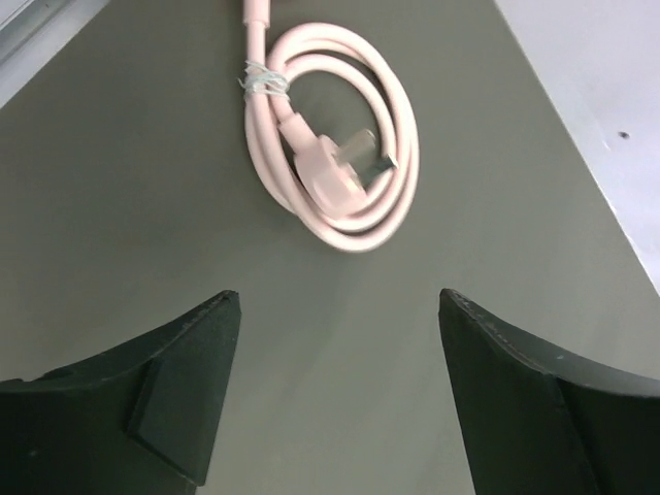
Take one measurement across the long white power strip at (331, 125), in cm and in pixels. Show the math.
True size ≈ 10.7 cm
Edges: (331, 25), (331, 244)
Size in pixels = 244 - 25 = 219 px
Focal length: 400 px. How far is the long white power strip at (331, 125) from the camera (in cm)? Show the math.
Depth = focal length × true size / size in pixels = 400 × 10.7 / 219 = 19.5 cm
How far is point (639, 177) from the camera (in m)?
0.332
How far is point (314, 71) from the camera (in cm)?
20.2
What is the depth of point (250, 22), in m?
0.175
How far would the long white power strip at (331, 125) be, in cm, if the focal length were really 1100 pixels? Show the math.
Depth = focal length × true size / size in pixels = 1100 × 10.7 / 219 = 53.7 cm
